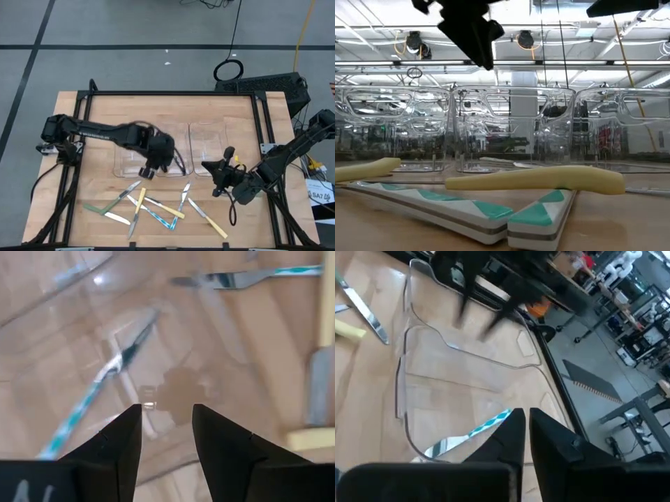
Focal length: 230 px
| the light-blue-handled utensil at (109,373) separation from fingertips (centimetres) | 16.0 |
